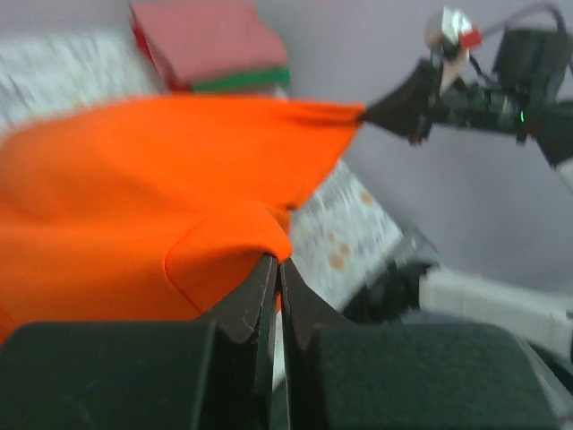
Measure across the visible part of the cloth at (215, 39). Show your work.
Actual span ≈ 28.7 cm
Edges: (138, 45), (278, 36)
Span in the image = √((278 − 138)² + (45 − 36)²) = 140 px
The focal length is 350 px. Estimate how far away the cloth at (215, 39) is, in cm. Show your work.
Distance from the camera = focal length × actual span ÷ span in the image = 350 × 28.7 ÷ 140 = 71.8 cm
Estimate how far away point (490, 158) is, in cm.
69.1
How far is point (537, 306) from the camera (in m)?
0.445
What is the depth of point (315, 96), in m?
0.866
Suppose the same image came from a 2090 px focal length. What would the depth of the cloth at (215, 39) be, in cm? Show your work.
Distance from the camera = focal length × actual span ÷ span in the image = 2090 × 28.7 ÷ 140 = 428.4 cm
